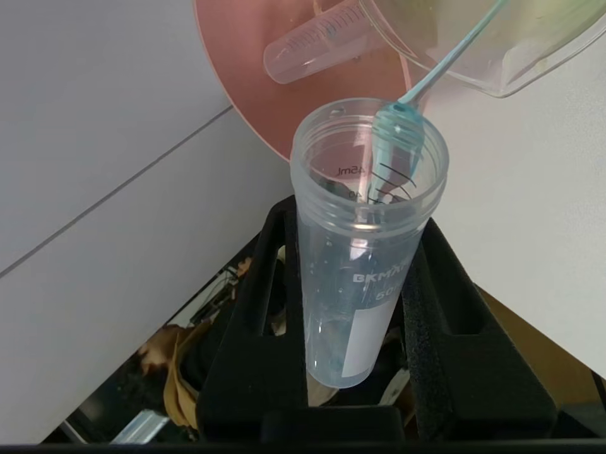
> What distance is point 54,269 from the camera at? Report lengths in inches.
Close to 14.7 in.
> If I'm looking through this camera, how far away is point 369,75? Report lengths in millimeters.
Depth: 270 mm.
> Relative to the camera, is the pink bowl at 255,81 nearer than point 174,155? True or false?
true
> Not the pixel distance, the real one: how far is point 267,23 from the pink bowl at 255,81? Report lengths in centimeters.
Somewhere around 3.8 cm.
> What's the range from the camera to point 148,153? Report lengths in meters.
I'd say 0.383 m.
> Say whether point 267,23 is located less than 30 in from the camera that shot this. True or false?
true
